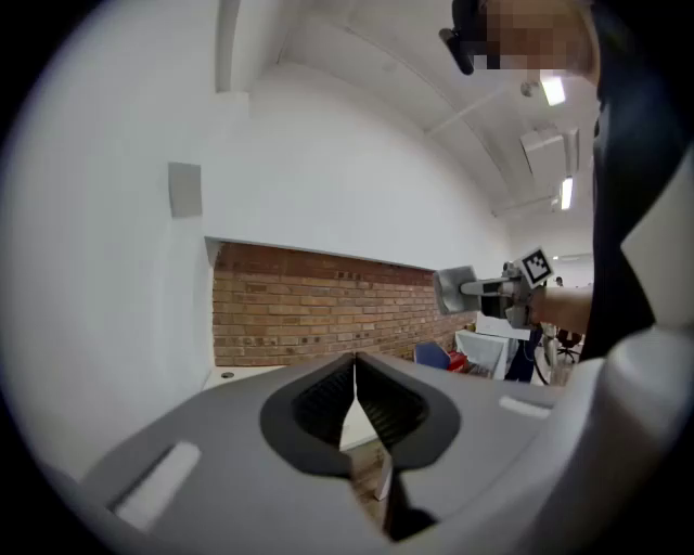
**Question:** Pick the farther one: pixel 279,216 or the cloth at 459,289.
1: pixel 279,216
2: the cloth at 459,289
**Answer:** 1

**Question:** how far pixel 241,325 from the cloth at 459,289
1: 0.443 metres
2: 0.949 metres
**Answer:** 2

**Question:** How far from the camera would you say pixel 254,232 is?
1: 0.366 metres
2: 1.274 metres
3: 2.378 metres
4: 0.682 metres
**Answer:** 4

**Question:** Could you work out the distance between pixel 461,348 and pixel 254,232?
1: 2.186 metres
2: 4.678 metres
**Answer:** 1

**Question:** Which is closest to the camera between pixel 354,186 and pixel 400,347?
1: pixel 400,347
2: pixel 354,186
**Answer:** 2

